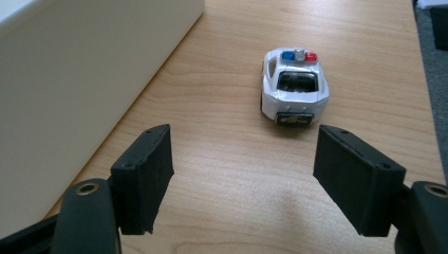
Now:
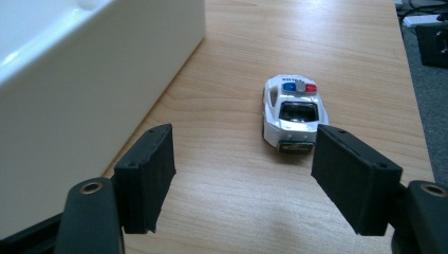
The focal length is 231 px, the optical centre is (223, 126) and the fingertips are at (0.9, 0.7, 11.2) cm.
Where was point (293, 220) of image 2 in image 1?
[296, 197]
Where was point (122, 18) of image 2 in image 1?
out of view
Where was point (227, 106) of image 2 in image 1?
[226, 80]
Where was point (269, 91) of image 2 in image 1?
[268, 63]
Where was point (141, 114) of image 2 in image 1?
[136, 91]
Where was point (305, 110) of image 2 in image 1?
[305, 81]
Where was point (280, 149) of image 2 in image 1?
[278, 122]
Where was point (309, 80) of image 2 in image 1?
[309, 51]
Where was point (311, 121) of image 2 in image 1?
[310, 91]
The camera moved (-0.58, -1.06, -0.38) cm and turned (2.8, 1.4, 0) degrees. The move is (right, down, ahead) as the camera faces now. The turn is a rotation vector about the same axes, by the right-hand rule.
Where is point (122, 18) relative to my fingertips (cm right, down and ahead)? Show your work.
Match in image 1: out of view, so can't triangulate
Depth by eye ≈ 12.4 cm
Right of the camera = (x − centre x) × depth ÷ focal length = (122 − 223) × 12.4 ÷ 231 = -5.4 cm
Down from the camera = (y − centre y) × depth ÷ focal length = (18 − 126) × 12.4 ÷ 231 = -5.8 cm
Offset = (right, down, depth) − fingertips = (-5.4, -5.8, 12.4) − (0.9, 0.7, 11.2) = (-6.3, -6.5, 1.2) cm
Between the fingers? no
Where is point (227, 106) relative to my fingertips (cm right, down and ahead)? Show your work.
Match in image 1: (226, 80)
Lens distortion: small
With the camera's turn undone = (226, 80) rotated by (-2.8, -1.4, 0) degrees = (220, 92)
Shift in y = 92 − 106 = -14 px
Pixels from centre = 92 − 126 = -34 px
Depth = (focal length × move down − pixels from centre × move ahead) ÷ shift = (231 × (-1.06) − (-34) × (-0.38)) ÷ (-14) = (-244.86 − 12.92) ÷ (-14) = -257.78 ÷ (-14) = 18.4 cm
Right of the camera = (x − centre x) × depth ÷ focal length = (227 − 223) × 18.4 ÷ 231 = 0.3 cm
Down from the camera = (y − centre y) × depth ÷ focal length = (106 − 126) × 18.4 ÷ 231 = -1.6 cm
Offset = (right, down, depth) − fingertips = (0.3, -1.6, 18.4) − (0.9, 0.7, 11.2) = (-0.6, -2.3, 7.2) cm
Between the fingers? no
